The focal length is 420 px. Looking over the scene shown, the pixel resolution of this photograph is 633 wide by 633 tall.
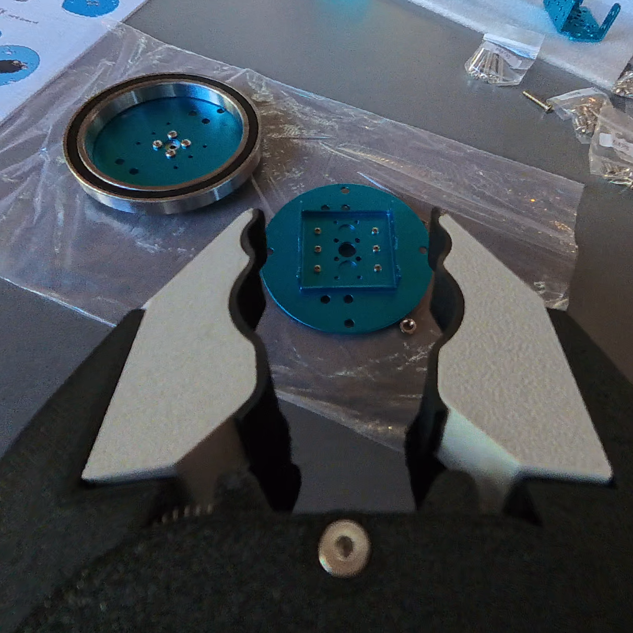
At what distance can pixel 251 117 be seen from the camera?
214 millimetres

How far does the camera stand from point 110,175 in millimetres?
209

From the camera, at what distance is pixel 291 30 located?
0.273 m

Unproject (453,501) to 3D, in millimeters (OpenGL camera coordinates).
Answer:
(19, -24, -60)

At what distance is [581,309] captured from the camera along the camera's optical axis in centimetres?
18.5

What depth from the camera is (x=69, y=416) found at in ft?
0.250

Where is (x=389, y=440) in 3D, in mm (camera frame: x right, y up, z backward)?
(29, -44, -164)

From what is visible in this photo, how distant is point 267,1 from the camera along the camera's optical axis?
288mm

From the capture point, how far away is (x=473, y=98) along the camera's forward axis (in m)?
0.247

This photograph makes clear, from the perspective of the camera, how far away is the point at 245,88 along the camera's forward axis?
244 mm

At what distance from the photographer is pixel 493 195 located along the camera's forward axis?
0.699ft

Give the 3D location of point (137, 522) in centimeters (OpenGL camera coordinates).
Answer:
(-2.3, -2.6, -6.2)
